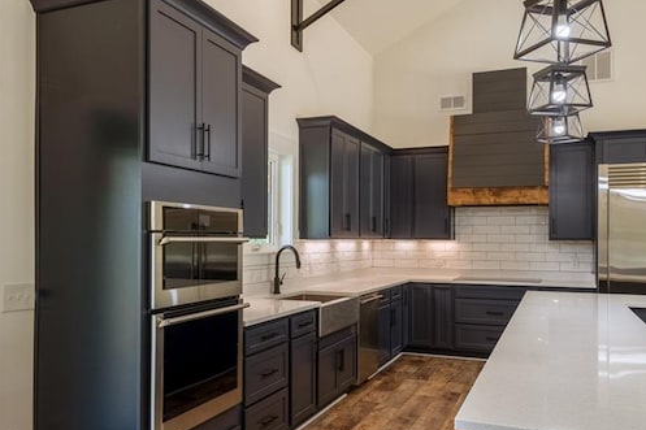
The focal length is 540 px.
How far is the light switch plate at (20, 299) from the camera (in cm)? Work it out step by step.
Endpoints: (2, 298), (34, 298)
Actual span: about 14.3 cm
Span in the image = 34 - 2 = 32 px
Distance = focal length * actual span / span in the image = 540 * 14.3 / 32 = 241.3 cm
